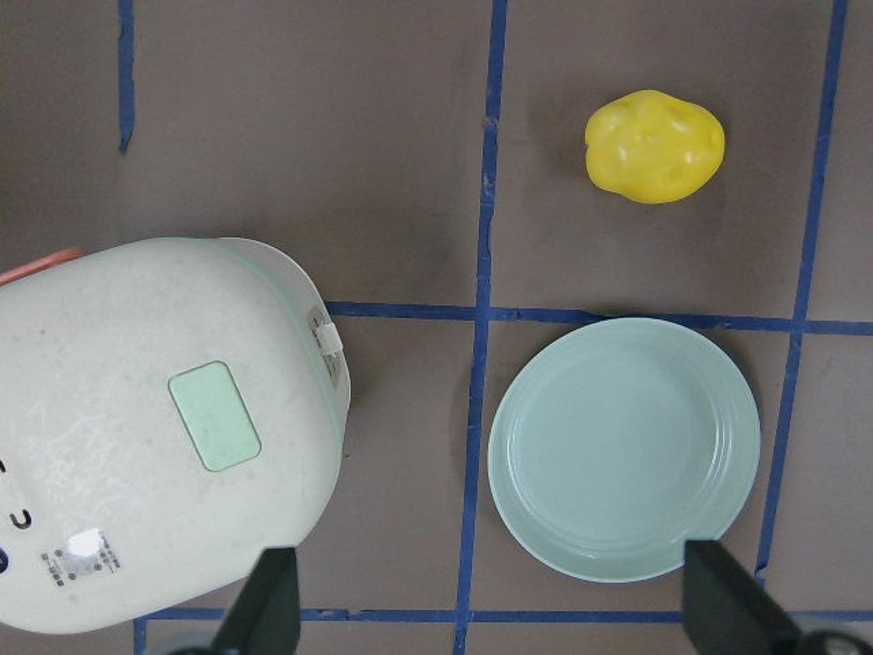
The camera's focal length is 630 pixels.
If this photo were cropped to just its left half, would most of the pale green button located at (205, 392) survive the crop?
(A) no
(B) yes
B
If someone blew on the pale green button located at (205, 392) from the side facing the middle of the photo, which way would it drift in the image, right or left?
(A) right
(B) left
B
